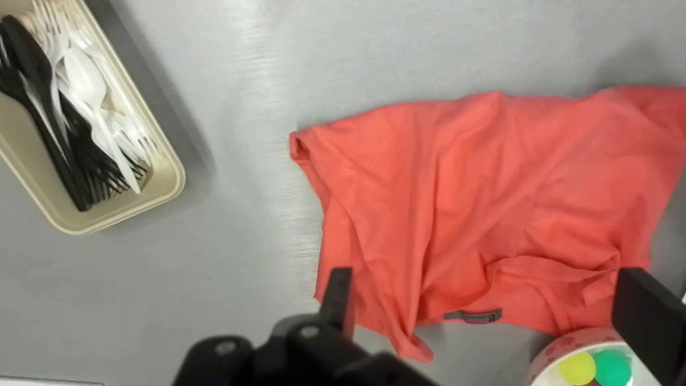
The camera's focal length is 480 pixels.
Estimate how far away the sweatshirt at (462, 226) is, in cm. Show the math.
True span ≈ 33.7 cm
Edge pixels: (322, 237), (663, 211)
Span in the image = sqrt((663 - 322)^2 + (237 - 211)^2) = 342 px
Depth = focal length * true span / span in the image = 480 * 33.7 / 342 = 47.3 cm
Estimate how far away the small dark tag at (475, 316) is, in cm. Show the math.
True span ≈ 6.5 cm
Edge pixels: (443, 318), (501, 316)
Span in the image = sqrt((501 - 443)^2 + (318 - 316)^2) = 58 px
Depth = focal length * true span / span in the image = 480 * 6.5 / 58 = 53.8 cm
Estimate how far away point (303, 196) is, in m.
0.506
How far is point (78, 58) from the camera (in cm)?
44.5
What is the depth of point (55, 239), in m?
0.537
